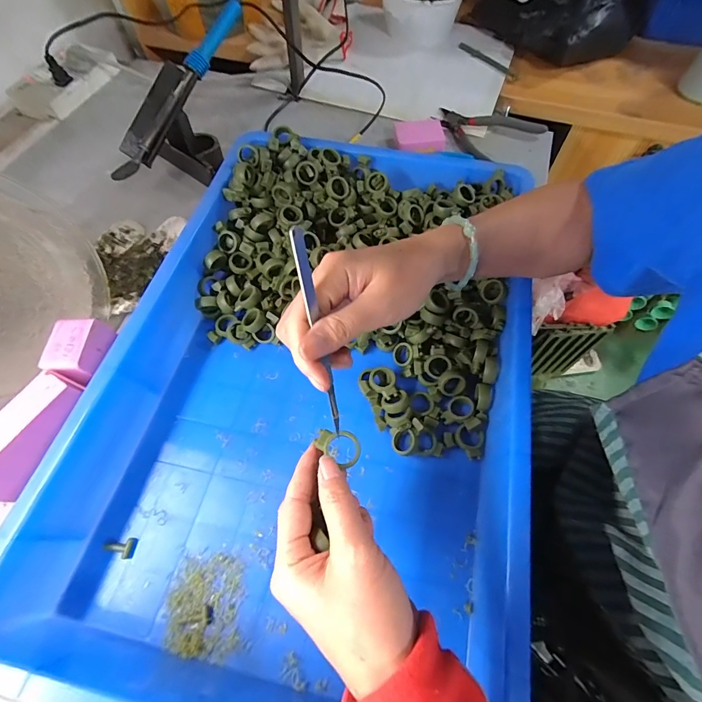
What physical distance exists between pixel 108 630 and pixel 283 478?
0.17 m

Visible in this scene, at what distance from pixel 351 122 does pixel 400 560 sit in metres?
0.65

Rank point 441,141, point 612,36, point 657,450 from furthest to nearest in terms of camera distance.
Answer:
point 612,36, point 441,141, point 657,450

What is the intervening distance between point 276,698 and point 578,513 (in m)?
0.29

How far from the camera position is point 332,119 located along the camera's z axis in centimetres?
63.1

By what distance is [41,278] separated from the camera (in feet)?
1.35

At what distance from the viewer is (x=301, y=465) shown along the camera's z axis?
0.864 ft

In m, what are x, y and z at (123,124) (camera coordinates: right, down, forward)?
(-0.424, -0.425, 0.699)

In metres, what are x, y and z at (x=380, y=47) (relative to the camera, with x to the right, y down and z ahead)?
(0.062, -0.600, 0.706)

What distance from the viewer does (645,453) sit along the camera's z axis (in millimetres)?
228

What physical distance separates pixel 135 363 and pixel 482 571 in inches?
14.37

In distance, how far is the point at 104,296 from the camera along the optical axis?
0.43m

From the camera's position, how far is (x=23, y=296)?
0.42m

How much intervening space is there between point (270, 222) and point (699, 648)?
1.571ft

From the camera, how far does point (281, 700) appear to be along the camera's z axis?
10.45 inches

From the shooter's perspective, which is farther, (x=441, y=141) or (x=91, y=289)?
(x=441, y=141)

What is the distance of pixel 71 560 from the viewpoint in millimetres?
328

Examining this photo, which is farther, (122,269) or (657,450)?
(122,269)

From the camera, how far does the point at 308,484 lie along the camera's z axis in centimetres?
25.6

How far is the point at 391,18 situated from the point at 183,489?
0.87 m

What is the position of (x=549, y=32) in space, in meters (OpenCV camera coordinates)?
(0.358, -0.572, 0.627)

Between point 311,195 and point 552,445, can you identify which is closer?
point 552,445

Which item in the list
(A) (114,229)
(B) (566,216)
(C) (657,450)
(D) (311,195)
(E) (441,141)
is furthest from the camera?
(E) (441,141)
